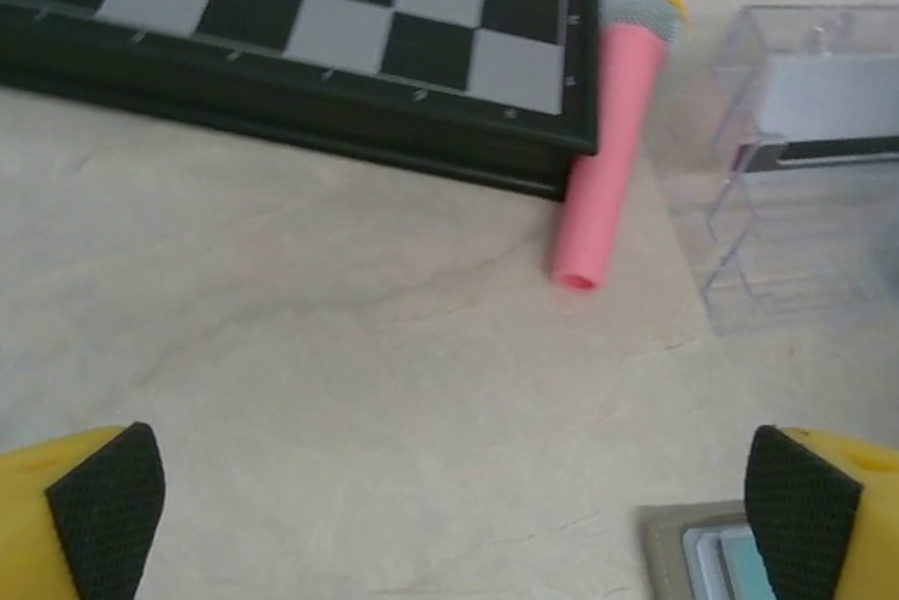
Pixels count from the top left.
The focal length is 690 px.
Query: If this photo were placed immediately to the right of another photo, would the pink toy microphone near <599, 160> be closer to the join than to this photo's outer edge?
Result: no
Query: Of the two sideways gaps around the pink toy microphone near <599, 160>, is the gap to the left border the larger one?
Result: yes
